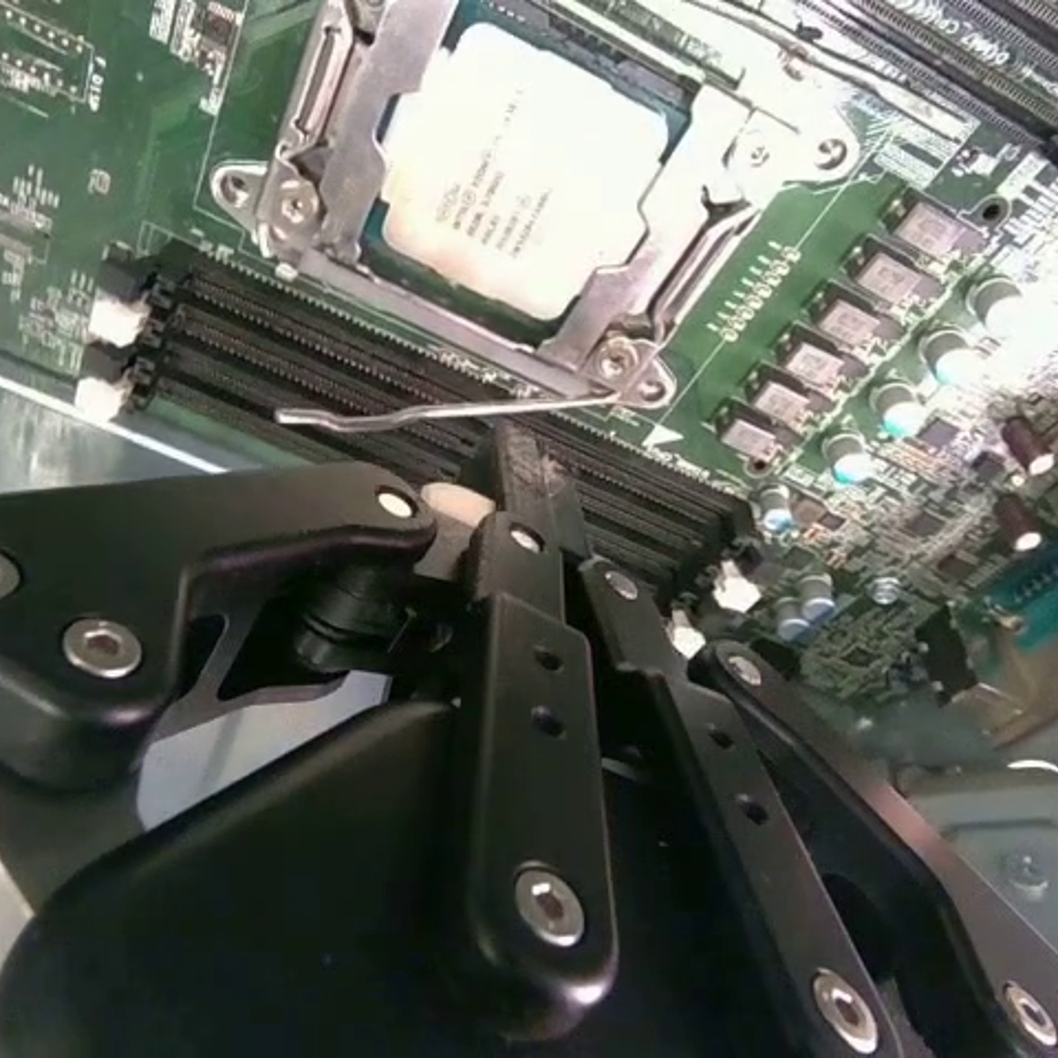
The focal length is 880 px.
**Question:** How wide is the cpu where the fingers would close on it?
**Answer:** 0.049 m.

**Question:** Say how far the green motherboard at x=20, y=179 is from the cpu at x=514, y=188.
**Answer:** 0.101 m.

